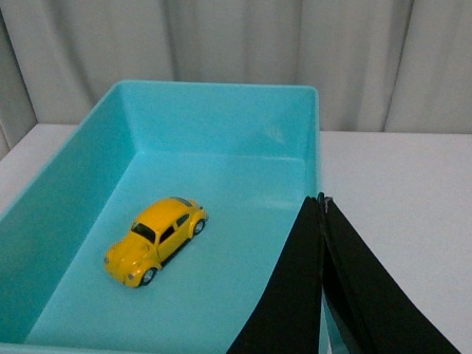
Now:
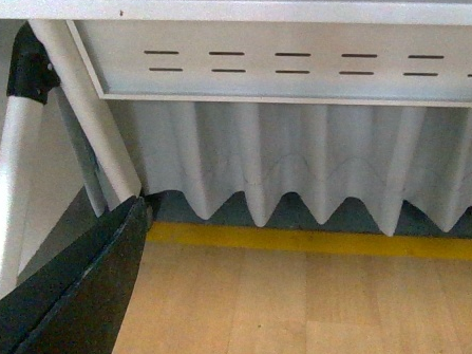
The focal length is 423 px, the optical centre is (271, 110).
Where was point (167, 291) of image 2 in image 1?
hidden
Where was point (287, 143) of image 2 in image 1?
hidden
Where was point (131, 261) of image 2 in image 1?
on the gripper
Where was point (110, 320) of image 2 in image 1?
on the gripper
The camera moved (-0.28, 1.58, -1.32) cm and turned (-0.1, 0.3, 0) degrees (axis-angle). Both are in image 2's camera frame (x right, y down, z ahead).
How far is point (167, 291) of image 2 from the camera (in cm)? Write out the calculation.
In image 1: hidden, so can't triangulate
Estimated depth ≈ 70.8 cm
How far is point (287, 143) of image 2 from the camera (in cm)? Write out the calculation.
In image 1: hidden, so can't triangulate
Estimated depth ≈ 76.0 cm
